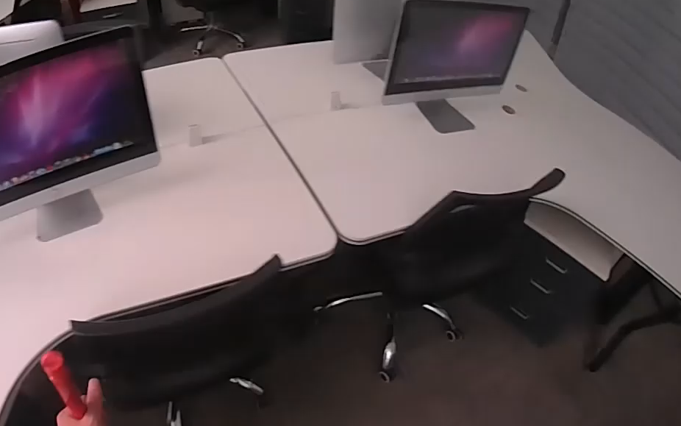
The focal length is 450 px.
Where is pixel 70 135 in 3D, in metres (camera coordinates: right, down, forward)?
(-0.581, -0.188, 0.861)

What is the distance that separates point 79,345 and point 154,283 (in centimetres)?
25.2

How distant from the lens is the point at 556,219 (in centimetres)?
138.5

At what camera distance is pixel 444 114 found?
1.478m

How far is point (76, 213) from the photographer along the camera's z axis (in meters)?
0.981

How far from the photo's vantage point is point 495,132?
1460 millimetres

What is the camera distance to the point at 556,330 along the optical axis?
1.625 metres

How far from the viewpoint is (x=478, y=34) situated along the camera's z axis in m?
1.262

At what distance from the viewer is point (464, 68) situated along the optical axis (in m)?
1.312

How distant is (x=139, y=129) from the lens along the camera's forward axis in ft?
3.118

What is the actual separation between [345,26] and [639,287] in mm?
1818

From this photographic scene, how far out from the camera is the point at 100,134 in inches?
35.72

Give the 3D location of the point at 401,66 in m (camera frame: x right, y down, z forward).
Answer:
(0.188, -0.412, 1.238)

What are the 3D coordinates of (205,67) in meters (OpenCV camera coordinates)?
(-0.441, -0.511, 1.459)
